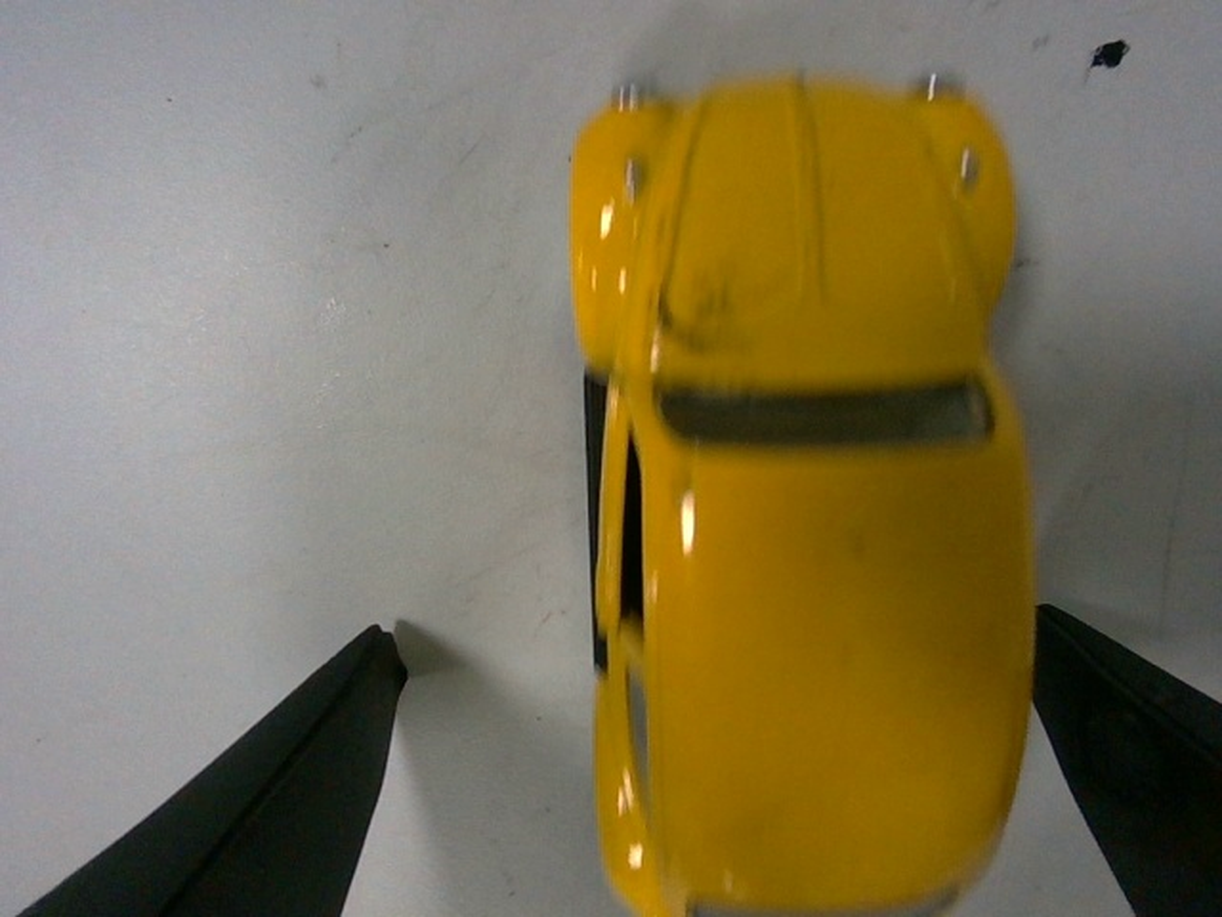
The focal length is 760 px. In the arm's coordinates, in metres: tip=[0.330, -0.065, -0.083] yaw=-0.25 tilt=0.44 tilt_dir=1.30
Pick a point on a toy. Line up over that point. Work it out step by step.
Toy: at (812, 497)
Where the gripper would land: (671, 638)
Offset right in the image ≈ 0.009 m
Offset up in the image ≈ 0.023 m
Image right, in the arm's axes = (cos(yaw), sin(yaw)) = (cos(-0.25), sin(-0.25)) = (0.969, -0.247)
Image up, in the arm's axes = (-sin(yaw), cos(yaw)) = (0.247, 0.969)
Move = offset right × image right + offset up × image up = 0.009 × (0.969, -0.247) + 0.023 × (0.247, 0.969) = (0.014, 0.020) m
Target = tip + move = (0.330, -0.065) + (0.014, 0.020) = (0.344, -0.045) m
Distance to move = √(0.014² + 0.020²) = 0.024 m
Already lined up (within 0.02 m)? 0.024 ≥ 0.02, so no
